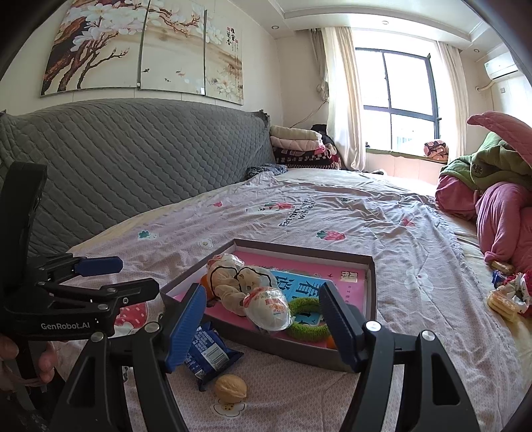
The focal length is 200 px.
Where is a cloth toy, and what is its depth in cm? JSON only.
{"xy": [232, 282], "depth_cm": 28.3}
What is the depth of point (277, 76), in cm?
234.5
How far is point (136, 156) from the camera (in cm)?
72.2
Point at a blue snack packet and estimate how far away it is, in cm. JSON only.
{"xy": [206, 348], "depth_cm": 19.8}
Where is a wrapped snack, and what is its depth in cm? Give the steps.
Pixel: (266, 307)
Edge pixels: (246, 317), (287, 302)
Size in the image = √((287 - 246)² + (317 - 302)²) = 44 px
Real size ≈ 4.9 cm
Distance from the camera = focal length · real size / size in the image = 200 · 4.9 / 44 = 22.3 cm
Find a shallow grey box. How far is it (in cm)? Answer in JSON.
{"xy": [299, 347], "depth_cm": 18.7}
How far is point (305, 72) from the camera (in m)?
2.219
